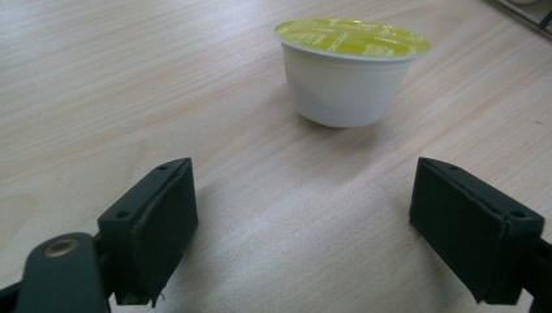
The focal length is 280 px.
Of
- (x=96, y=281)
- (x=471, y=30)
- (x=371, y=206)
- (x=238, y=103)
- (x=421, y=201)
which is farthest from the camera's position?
(x=471, y=30)

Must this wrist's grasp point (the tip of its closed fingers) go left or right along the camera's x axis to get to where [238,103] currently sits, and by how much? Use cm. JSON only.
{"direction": "left", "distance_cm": 2.7}

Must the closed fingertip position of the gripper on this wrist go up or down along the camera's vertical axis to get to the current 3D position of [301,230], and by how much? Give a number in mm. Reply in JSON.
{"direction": "down", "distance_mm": 19}

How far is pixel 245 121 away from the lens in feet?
0.408

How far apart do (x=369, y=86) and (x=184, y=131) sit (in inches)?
3.03

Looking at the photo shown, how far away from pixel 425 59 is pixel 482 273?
0.368 feet

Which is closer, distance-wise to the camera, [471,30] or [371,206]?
[371,206]

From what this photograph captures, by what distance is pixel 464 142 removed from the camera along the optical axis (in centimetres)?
11.9

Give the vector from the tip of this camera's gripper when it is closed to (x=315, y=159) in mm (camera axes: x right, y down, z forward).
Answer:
(7, -6, 2)

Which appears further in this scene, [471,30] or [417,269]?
[471,30]

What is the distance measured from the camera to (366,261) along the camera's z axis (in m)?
0.097

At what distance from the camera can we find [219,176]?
0.367ft

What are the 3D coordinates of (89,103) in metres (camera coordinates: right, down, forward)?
(-0.086, -0.024, 0.129)

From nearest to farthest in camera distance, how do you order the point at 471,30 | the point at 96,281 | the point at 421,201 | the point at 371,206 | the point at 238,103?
the point at 96,281 → the point at 421,201 → the point at 371,206 → the point at 238,103 → the point at 471,30

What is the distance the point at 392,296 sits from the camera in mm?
92

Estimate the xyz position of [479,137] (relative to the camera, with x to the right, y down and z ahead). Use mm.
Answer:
(87, -8, 120)

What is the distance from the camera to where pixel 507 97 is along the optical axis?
131 mm

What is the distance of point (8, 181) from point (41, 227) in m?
0.027

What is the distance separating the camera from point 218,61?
0.464ft

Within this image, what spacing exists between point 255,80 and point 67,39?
10.6cm

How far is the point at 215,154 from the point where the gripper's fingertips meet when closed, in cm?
3.6

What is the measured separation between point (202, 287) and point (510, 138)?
13.8 cm

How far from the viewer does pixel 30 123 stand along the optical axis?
124 millimetres

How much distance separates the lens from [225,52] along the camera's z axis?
14.5 centimetres

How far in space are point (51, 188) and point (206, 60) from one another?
0.087 meters

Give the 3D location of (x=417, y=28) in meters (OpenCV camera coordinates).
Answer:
(0.077, -0.070, 0.154)

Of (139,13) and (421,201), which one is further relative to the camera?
(139,13)
